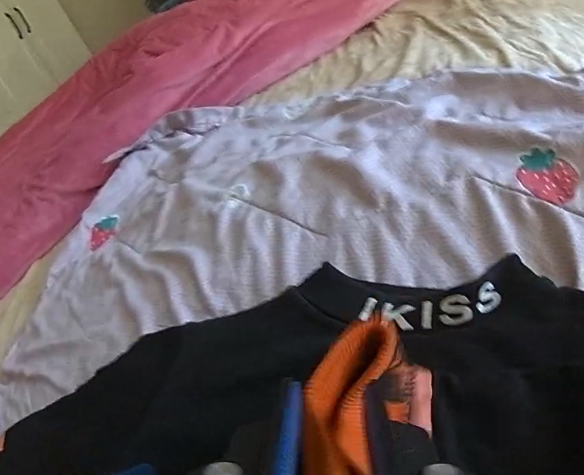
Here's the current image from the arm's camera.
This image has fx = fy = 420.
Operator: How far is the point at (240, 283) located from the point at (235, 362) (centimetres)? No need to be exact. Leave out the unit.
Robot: 8
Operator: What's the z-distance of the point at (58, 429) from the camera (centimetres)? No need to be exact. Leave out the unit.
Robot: 33
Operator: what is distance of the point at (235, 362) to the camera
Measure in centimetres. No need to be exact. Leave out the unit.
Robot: 29
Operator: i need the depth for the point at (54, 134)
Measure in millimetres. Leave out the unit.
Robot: 931
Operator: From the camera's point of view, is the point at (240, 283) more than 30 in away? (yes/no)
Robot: No
